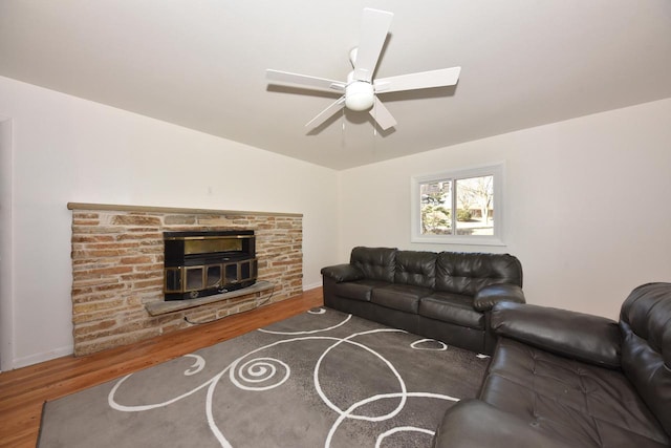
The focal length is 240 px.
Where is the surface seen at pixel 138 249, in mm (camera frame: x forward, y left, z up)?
(2709, 2192, -281)

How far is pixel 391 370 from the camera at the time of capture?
2.08 meters

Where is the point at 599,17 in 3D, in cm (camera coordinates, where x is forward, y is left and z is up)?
(150, -163, 127)

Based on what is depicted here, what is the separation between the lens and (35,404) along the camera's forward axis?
1.73m

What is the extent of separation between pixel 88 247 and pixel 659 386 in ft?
13.4

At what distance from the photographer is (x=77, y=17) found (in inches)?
58.9

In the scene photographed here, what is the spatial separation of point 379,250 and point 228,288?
2.28 metres

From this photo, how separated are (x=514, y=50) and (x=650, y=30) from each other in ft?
2.56

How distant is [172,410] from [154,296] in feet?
5.17

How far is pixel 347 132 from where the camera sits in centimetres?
331

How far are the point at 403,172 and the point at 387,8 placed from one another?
3109 millimetres

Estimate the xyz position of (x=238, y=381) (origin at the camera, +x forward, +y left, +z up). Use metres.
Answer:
(1.96, 0.78, -1.27)

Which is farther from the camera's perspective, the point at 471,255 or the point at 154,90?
the point at 471,255

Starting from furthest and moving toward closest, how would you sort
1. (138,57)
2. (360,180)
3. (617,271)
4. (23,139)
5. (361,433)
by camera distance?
(360,180) > (617,271) > (23,139) > (138,57) > (361,433)

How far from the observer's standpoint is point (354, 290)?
3262 millimetres

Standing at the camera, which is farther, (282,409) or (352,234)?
(352,234)

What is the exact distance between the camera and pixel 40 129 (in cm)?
227

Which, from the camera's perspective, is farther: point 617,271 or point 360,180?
point 360,180

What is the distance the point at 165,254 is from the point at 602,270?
199 inches

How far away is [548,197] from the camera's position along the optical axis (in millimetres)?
3076

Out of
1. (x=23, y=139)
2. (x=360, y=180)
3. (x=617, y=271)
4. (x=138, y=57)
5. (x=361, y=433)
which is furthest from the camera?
(x=360, y=180)

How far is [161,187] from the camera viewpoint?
9.73 feet

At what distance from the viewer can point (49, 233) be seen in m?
2.30
